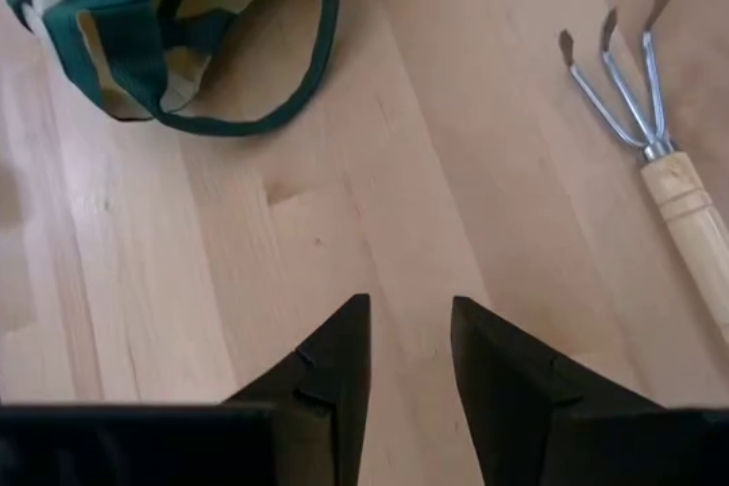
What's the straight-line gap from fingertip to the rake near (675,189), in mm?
Close to 129 mm.
